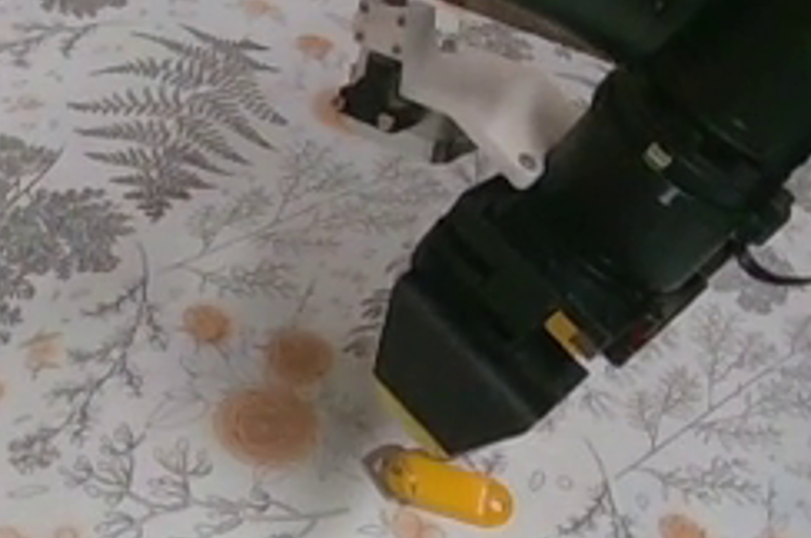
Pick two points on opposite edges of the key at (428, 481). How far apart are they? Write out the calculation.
Actual span ≈ 5.8 cm
Endpoints: (365, 461), (513, 510)
Span in the image = √((513 - 365)² + (510 - 461)²) = 156 px
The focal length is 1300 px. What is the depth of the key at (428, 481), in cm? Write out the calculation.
Depth = focal length × actual span / span in the image = 1300 × 5.8 / 156 = 48.3 cm
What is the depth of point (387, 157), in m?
0.631
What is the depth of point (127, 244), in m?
0.554
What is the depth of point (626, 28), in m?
0.321
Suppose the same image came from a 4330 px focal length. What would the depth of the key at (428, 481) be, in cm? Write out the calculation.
Depth = focal length × actual span / span in the image = 4330 × 5.8 / 156 = 161.0 cm
